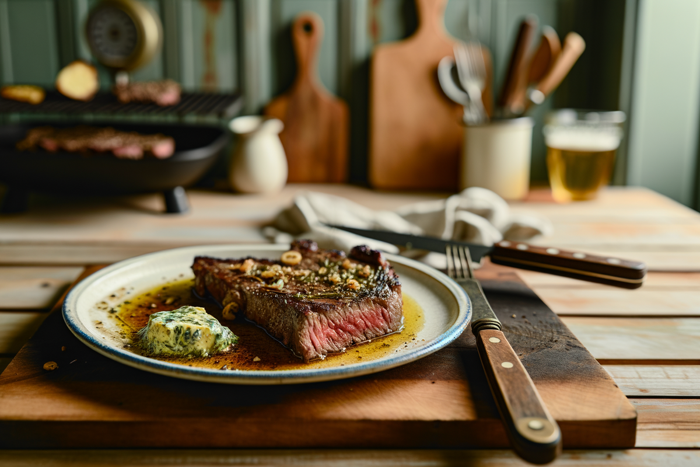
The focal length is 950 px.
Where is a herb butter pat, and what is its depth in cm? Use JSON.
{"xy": [185, 334], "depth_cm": 55.5}
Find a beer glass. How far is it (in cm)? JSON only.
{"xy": [581, 151], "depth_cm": 99.6}
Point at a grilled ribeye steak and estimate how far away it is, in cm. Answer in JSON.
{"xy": [308, 296], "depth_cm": 58.9}
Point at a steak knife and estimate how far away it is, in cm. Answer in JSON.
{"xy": [526, 258], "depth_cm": 68.9}
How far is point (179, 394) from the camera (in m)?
0.526
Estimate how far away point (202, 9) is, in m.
1.127
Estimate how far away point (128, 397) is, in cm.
52.3
